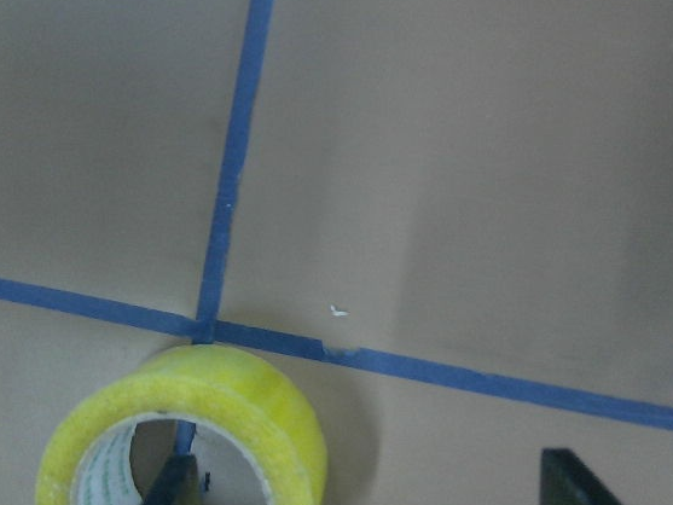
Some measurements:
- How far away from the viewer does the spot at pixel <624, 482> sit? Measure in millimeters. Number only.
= 240
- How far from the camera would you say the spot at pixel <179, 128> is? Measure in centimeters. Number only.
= 24.4
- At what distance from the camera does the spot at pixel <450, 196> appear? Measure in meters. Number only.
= 0.238
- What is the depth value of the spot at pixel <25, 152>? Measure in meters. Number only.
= 0.250
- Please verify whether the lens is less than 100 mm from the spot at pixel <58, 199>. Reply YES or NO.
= NO
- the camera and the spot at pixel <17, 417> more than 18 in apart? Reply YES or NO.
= NO
